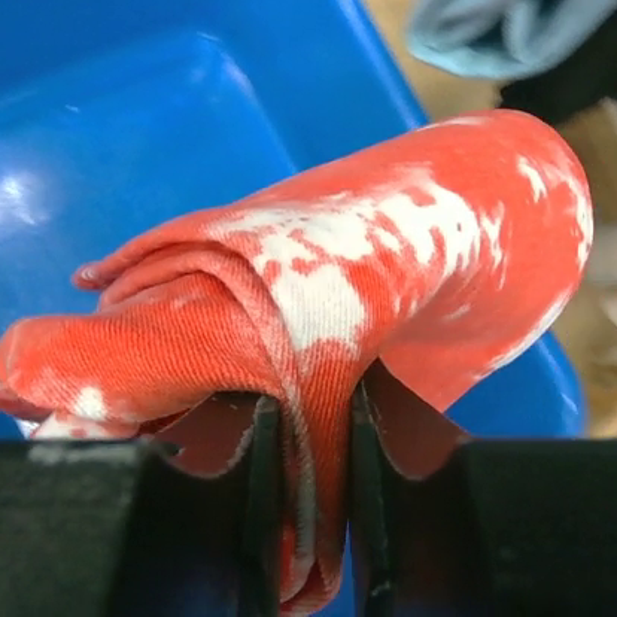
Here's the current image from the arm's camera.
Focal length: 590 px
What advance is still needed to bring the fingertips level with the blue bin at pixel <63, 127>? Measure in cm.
23.2 cm.
